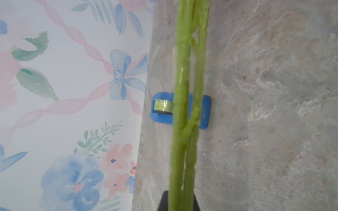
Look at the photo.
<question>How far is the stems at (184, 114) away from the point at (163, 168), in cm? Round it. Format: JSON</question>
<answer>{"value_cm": 29}</answer>
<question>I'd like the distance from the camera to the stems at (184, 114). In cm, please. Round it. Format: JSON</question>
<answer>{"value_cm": 6}</answer>
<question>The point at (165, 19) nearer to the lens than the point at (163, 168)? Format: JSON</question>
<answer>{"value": false}</answer>
